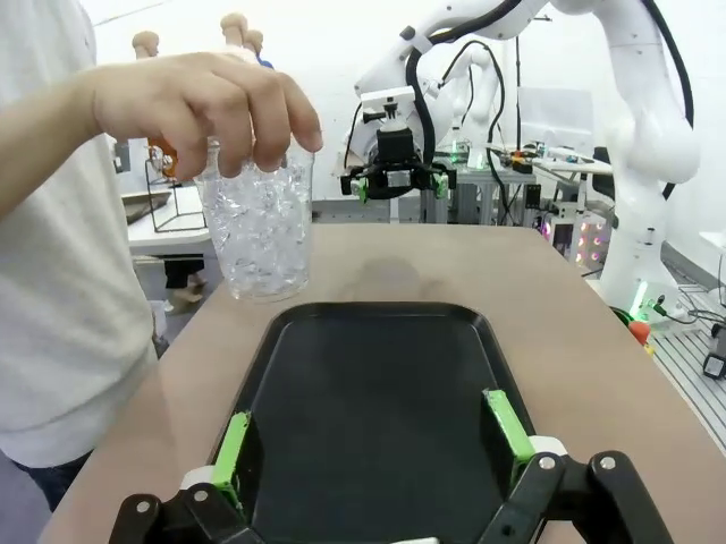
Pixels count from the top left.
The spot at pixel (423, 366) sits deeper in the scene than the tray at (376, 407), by 57 mm.
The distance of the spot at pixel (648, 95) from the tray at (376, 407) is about 656 mm.
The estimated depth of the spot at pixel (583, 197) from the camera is 2305 mm.
